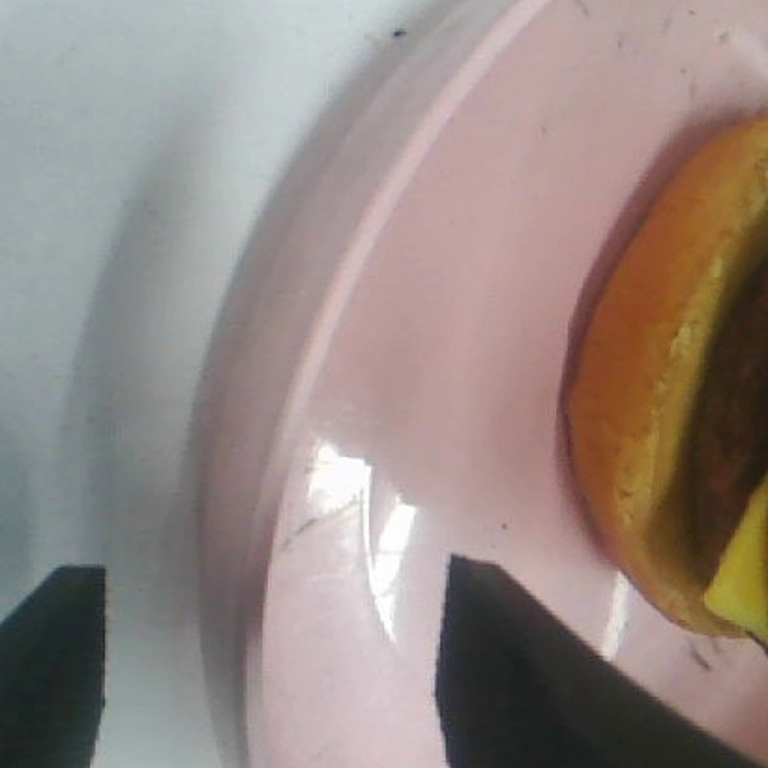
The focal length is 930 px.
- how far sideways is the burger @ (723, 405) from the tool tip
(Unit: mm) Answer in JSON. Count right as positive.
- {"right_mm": 76}
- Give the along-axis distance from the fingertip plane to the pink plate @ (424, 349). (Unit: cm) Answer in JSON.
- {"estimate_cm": 5.5}
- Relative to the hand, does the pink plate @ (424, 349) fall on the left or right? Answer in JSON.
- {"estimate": "right"}
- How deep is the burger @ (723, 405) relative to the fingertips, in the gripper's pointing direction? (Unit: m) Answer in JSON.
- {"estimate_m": 0.044}
